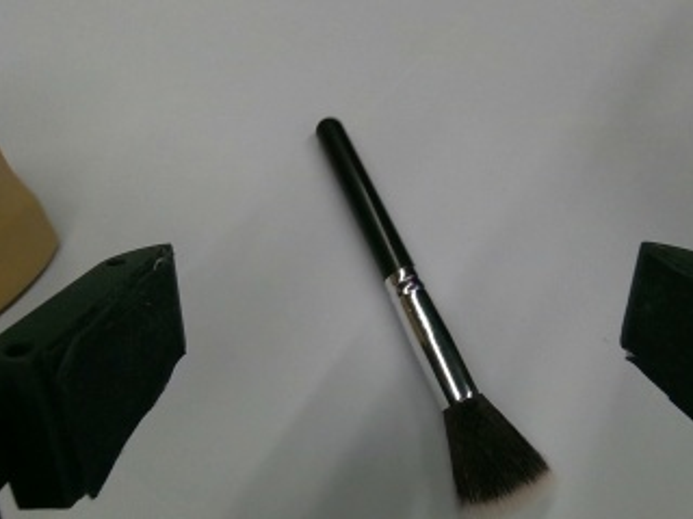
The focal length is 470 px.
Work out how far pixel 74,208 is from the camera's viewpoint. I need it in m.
0.173
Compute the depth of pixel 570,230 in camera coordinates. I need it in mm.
182
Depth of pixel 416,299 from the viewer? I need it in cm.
15.1
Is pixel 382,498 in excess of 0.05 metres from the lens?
Yes
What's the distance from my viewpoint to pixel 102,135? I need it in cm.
19.0
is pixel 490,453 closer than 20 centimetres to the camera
Yes
